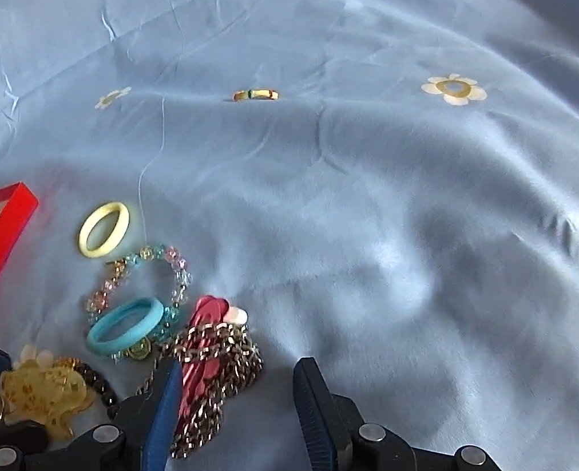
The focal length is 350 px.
| pixel 479,371 camera distance | 10.1 centimetres. |
| line length pixel 353,130 to pixel 140,302 | 13.8 centimetres. |
| pixel 475,241 depth value | 13.2 centimetres. |
| depth diff pixel 238,143 - pixel 140,302 | 5.9 centimetres. |
| farther from viewpoint pixel 85,155 vs pixel 353,130 | Pixel 85,155. |
